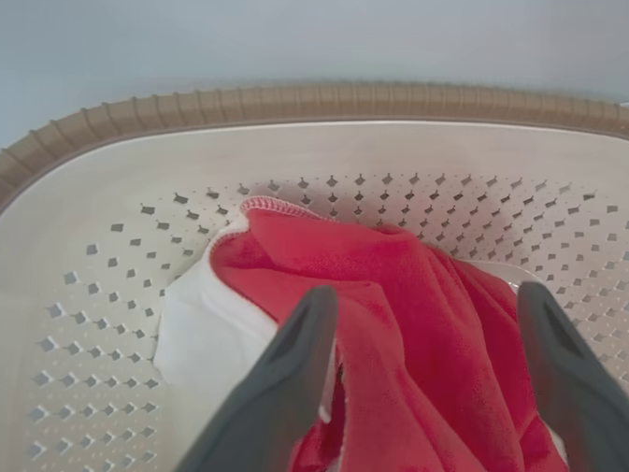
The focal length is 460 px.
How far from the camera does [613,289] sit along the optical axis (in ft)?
0.587

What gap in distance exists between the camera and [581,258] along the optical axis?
0.189m

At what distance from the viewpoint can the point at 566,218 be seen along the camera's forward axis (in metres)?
0.181

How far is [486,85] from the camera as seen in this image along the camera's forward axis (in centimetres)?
15.0

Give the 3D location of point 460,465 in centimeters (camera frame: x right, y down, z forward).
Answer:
(4.1, 6.6, 12.3)

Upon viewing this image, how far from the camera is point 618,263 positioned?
17.3cm

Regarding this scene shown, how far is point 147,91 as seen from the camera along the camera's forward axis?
0.160 m

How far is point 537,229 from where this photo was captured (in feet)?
0.631

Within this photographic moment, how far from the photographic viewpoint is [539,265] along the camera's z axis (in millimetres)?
210

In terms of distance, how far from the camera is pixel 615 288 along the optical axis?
0.583 ft
